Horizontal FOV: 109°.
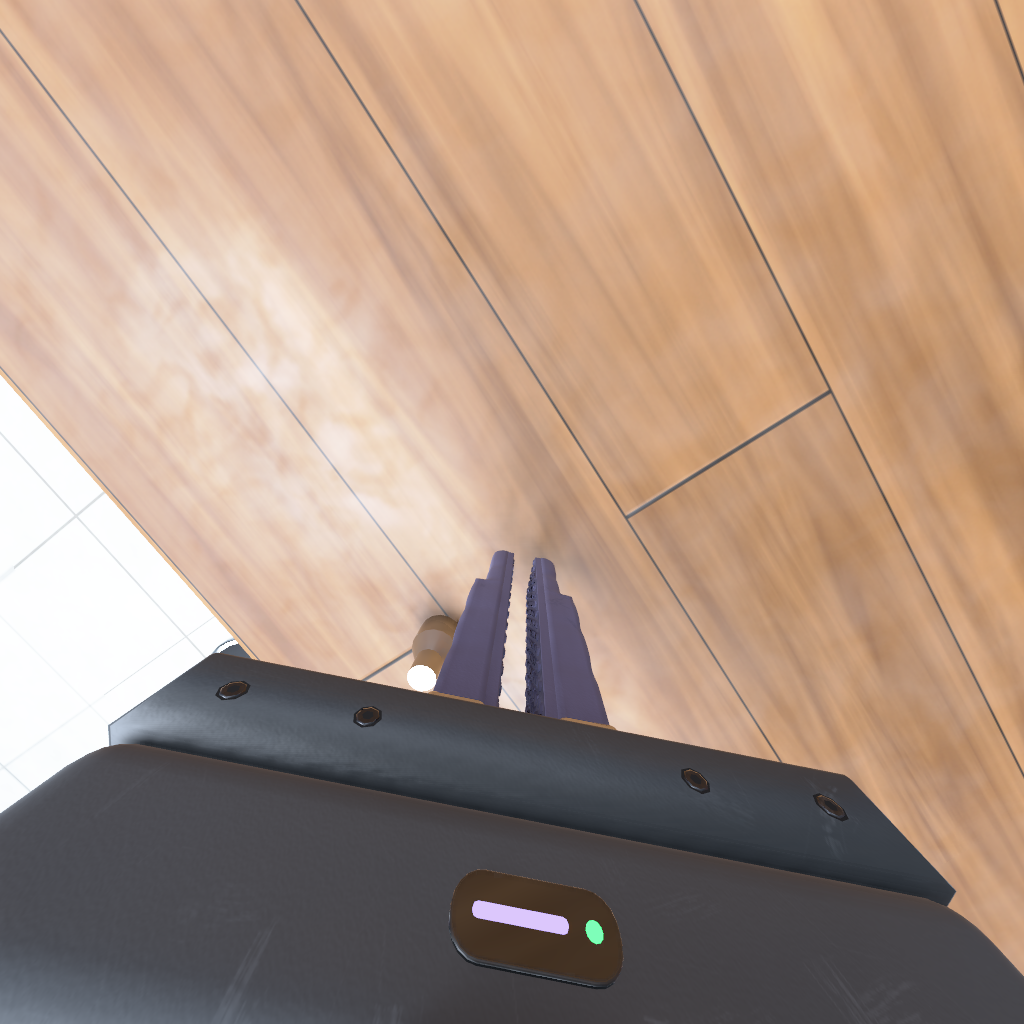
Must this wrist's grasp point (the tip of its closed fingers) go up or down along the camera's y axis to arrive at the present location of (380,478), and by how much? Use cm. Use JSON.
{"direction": "up", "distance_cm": 5.6}

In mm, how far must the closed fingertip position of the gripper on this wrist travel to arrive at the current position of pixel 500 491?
51

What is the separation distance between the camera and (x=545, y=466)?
217 millimetres

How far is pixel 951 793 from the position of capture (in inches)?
9.92

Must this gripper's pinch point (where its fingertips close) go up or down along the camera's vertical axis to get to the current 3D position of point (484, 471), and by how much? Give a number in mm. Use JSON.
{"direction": "up", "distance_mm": 59}

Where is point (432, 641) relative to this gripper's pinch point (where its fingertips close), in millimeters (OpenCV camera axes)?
(-52, 41, 10)

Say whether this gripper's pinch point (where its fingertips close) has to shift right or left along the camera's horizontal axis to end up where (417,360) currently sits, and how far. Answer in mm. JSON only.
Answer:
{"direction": "left", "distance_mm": 59}

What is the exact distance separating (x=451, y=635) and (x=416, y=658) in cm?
2.6

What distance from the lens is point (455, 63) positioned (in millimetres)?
178

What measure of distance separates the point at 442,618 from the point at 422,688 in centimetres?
4.6

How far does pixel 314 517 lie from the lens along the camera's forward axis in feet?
0.752

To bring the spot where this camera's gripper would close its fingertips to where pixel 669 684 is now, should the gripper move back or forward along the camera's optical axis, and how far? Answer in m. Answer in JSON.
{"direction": "forward", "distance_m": 0.038}

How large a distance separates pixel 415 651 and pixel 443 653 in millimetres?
17

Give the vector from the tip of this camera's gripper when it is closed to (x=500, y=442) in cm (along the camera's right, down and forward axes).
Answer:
(-1.2, -7.6, 1.0)

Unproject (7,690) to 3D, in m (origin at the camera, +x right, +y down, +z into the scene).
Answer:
(-1.804, 0.638, 1.304)

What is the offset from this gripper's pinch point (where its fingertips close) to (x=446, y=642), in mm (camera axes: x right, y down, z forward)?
(-44, 43, 14)

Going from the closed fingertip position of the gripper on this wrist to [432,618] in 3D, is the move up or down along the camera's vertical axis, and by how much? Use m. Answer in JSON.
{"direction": "down", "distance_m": 0.034}

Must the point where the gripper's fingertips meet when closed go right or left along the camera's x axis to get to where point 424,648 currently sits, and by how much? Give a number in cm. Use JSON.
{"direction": "left", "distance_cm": 5.6}

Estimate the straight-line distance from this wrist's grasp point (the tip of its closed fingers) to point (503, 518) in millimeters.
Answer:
38

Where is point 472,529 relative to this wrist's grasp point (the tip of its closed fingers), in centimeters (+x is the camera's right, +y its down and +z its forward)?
(-2.9, -2.4, 2.2)
